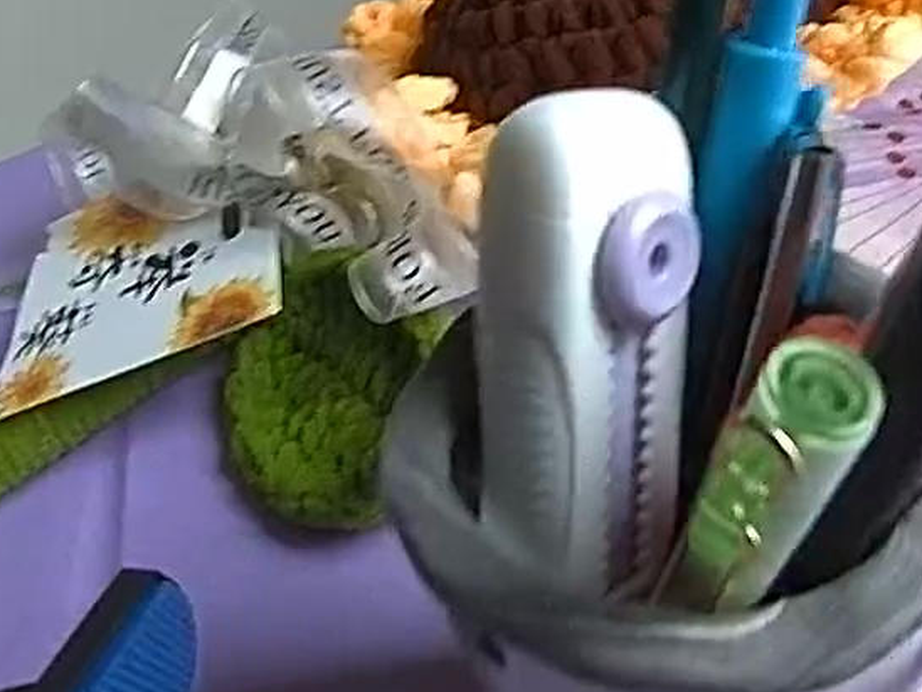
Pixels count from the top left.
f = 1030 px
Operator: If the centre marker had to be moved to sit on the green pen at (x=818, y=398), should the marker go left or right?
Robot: right
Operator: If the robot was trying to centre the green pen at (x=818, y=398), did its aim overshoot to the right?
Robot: no
